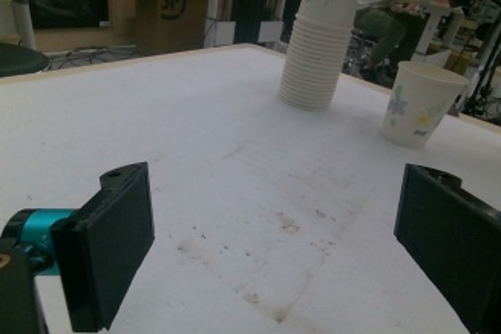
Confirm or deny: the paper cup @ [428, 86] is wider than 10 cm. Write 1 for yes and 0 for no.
0
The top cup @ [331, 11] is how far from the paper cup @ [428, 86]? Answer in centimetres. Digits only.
13.3
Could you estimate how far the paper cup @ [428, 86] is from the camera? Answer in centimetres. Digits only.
33.6
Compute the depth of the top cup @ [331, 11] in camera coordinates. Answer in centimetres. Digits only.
36.8
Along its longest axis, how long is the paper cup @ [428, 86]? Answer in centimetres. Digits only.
9.5
